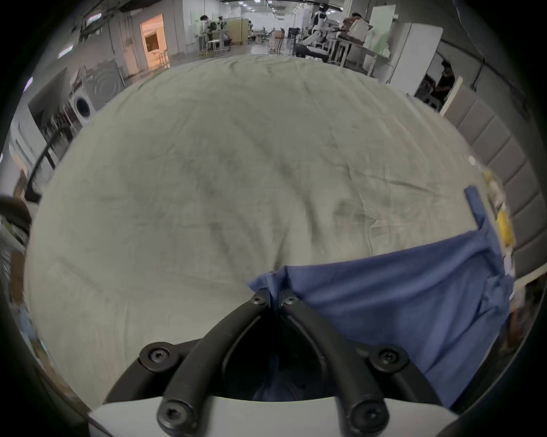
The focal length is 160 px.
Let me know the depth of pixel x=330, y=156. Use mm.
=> Roughly 156mm.
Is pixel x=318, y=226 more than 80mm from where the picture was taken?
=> yes
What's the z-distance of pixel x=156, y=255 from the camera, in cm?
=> Around 10.2cm.
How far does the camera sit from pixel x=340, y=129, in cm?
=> Depth: 18.4cm.
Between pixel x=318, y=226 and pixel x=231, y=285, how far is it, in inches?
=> It comes to 3.0in.
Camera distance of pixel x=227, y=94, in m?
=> That's 0.215m.
